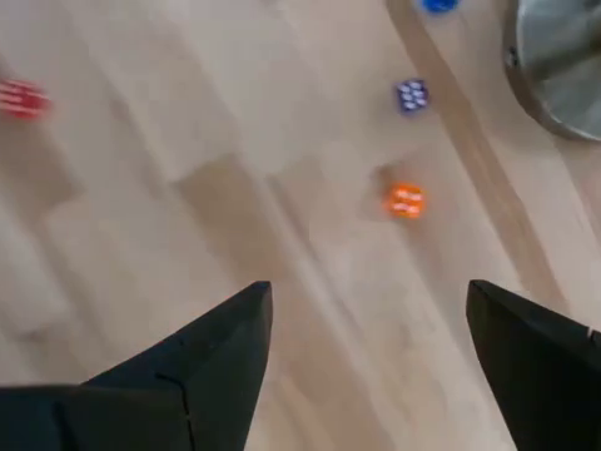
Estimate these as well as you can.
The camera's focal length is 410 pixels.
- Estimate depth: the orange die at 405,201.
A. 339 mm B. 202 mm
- B. 202 mm
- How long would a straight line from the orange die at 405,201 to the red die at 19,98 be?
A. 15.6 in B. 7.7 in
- B. 7.7 in
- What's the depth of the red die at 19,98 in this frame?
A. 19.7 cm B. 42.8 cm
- A. 19.7 cm
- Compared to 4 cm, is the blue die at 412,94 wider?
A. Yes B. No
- B. No
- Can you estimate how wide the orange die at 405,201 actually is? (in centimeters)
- 2.0 cm
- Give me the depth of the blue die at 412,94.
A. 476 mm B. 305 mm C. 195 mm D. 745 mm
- C. 195 mm
